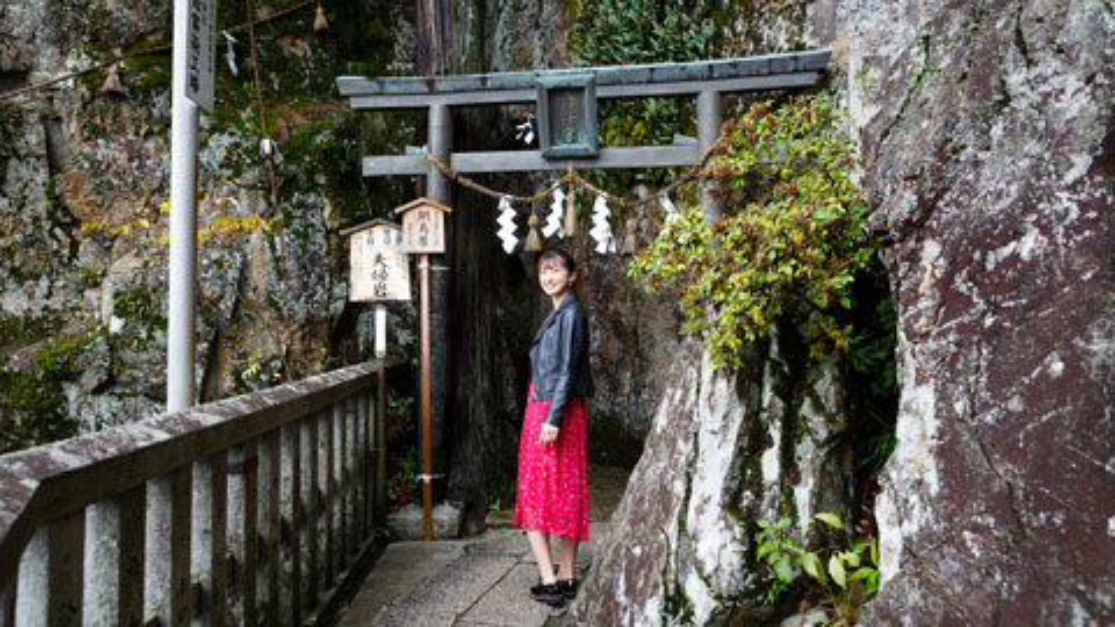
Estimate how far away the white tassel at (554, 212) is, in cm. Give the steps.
Edges: (554, 189), (552, 237)
Actual size ~ 38.3 cm
Size in the image = sqrt((554 - 552)**2 + (237 - 189)**2) = 48 px
Focal length ~ 680 px
Distance from the camera = focal length * actual size / size in the image = 680 * 38.3 / 48 = 542.6 cm
